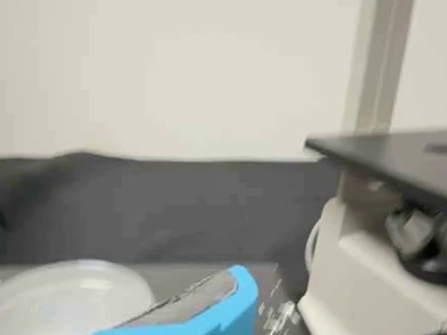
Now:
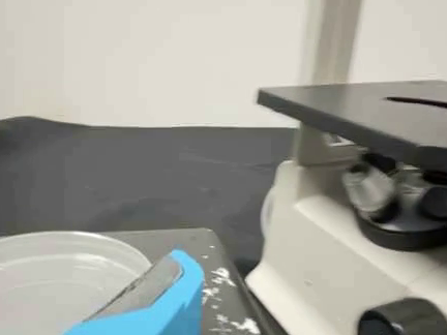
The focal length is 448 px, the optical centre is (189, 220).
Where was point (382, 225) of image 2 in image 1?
[421, 266]
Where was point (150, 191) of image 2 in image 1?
[198, 223]
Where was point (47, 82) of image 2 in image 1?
[102, 119]
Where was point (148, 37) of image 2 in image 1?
[196, 78]
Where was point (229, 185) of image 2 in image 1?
[273, 218]
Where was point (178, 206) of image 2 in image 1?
[225, 237]
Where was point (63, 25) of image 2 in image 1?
[119, 68]
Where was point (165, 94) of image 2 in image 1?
[210, 130]
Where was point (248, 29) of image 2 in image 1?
[292, 69]
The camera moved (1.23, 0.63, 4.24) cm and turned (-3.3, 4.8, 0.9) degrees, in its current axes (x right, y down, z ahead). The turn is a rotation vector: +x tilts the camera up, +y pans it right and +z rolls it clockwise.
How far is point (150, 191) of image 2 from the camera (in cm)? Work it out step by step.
Same point in image 1: (198, 223)
Lens distortion: small
Without the rotation = (198, 223) rotated by (3.3, -4.8, -0.9) degrees = (160, 197)
Shift in x = 160 - 150 = 10 px
Pixels from centre = 160 - 189 = -29 px
Depth = (focal length * move right - pixels from centre * move ahead) / shift = (448 * 1.23 - (-29) * 4.24) / 10 = (551.04 - (-122.96)) / 10 = 674 / 10 = 67.4 cm
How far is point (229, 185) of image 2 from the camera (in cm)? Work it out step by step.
Same point in image 1: (273, 218)
Lens distortion: small
Without the rotation = (273, 218) rotated by (3.3, -4.8, -0.9) degrees = (235, 191)
Shift in x = 235 - 229 = 6 px, too small to triangulate
Depth ~ 69.1 cm
